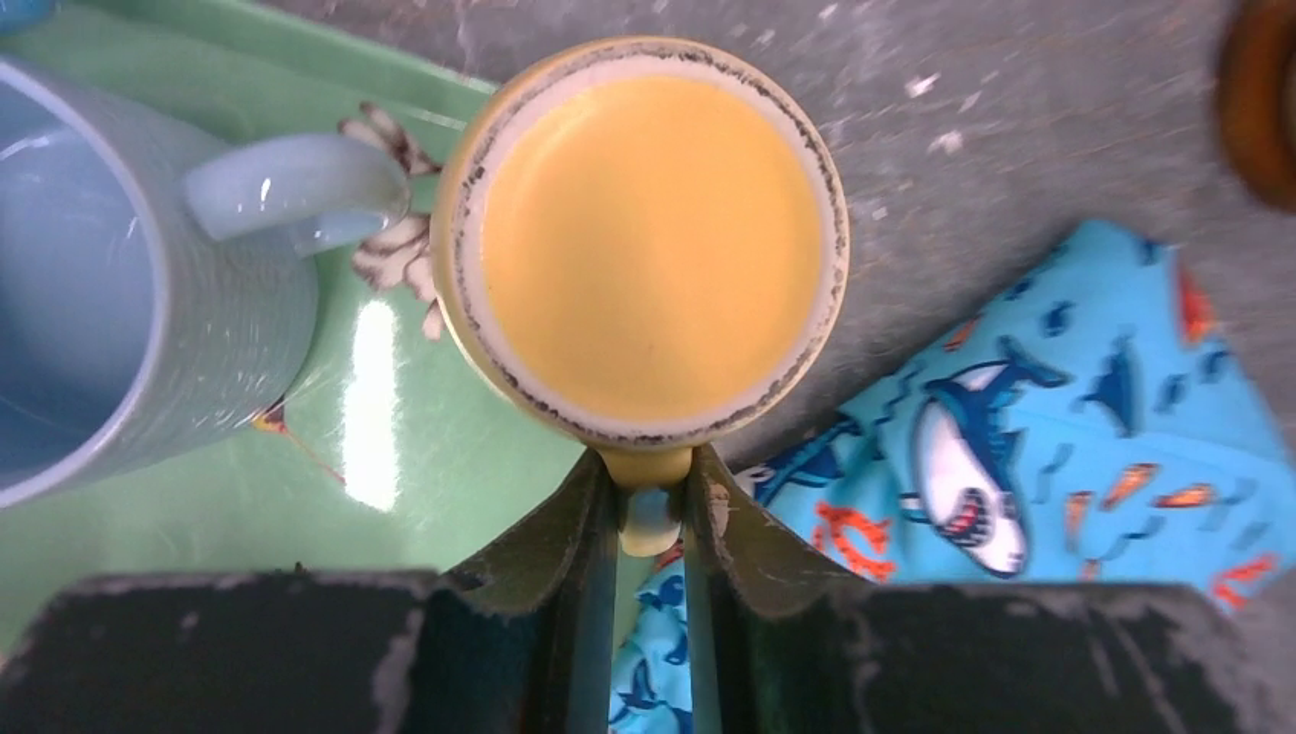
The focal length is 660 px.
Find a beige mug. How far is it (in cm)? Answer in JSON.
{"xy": [641, 237], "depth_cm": 9.1}
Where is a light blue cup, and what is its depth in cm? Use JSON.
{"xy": [164, 225], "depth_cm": 12.6}
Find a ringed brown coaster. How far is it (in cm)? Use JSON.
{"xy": [1257, 64], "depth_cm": 27.4}
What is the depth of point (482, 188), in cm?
8.8
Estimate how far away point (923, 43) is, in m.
0.252
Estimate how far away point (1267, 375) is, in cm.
30.8
